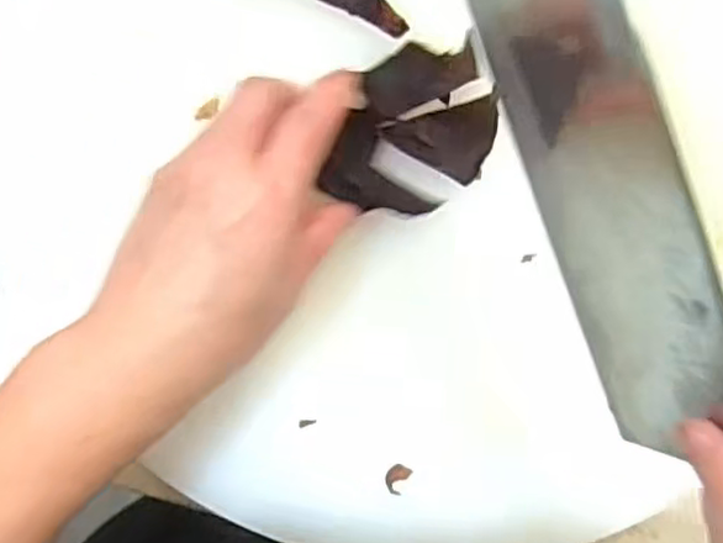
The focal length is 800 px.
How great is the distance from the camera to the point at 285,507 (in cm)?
34.9

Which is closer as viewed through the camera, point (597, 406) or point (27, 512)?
point (27, 512)

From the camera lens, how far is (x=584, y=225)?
29.9cm

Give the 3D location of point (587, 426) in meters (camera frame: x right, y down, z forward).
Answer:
(0.099, 0.068, 0.350)

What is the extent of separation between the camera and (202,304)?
271 mm

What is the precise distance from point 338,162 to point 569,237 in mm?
103

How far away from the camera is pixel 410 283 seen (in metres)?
0.351

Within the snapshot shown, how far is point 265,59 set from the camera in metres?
0.344

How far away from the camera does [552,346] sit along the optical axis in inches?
13.83

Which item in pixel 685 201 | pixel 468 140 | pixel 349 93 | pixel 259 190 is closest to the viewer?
pixel 685 201

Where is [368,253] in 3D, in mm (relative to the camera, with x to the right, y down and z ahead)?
(3, -8, 347)

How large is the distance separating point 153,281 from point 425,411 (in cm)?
13.9

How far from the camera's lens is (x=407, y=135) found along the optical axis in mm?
352

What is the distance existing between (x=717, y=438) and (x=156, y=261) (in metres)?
0.200

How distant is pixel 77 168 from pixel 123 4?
0.072 m

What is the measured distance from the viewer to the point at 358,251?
13.60 inches

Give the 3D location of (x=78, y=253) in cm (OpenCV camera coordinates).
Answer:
(-12.1, -0.8, 34.5)

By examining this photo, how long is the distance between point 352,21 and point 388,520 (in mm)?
219

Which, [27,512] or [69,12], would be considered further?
[69,12]

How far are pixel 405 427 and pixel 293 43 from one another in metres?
0.174

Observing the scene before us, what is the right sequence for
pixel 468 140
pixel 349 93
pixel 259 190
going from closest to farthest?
pixel 259 190 → pixel 349 93 → pixel 468 140

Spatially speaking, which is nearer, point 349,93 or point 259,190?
point 259,190

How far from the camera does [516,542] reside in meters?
0.358
